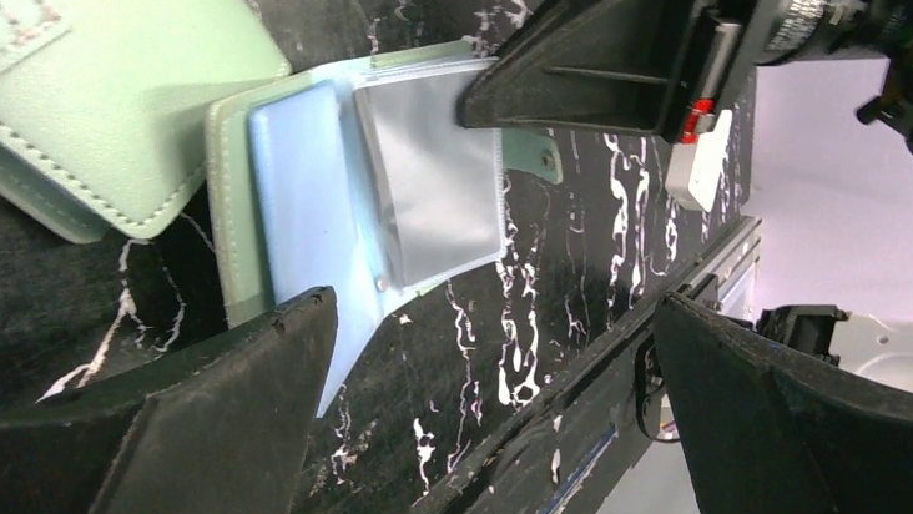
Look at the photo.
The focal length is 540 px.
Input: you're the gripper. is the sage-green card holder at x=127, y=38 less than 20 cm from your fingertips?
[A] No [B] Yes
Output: B
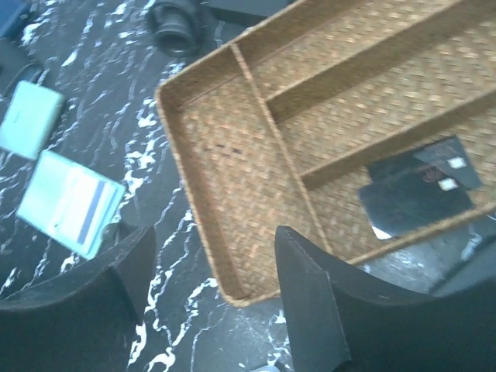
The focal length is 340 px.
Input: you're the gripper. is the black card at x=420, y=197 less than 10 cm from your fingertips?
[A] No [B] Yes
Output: A
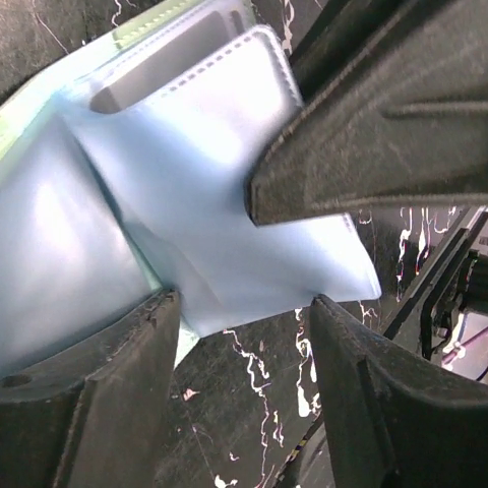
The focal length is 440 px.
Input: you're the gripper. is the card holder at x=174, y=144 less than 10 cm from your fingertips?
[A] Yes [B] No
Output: A
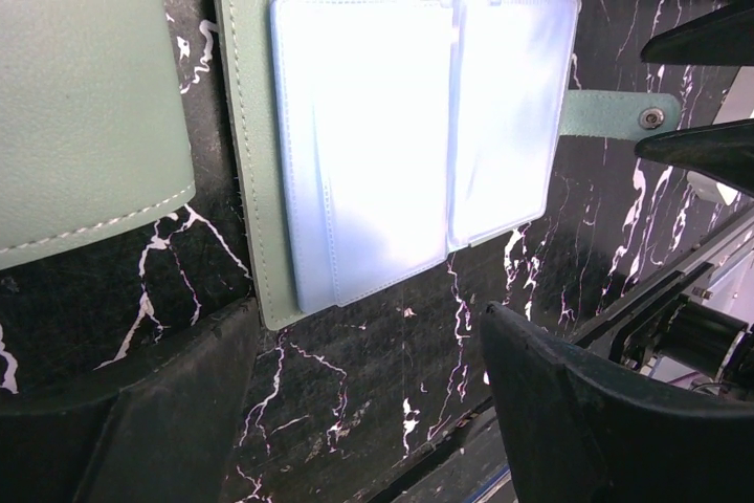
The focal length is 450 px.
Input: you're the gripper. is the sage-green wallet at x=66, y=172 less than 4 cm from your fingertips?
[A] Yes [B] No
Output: B
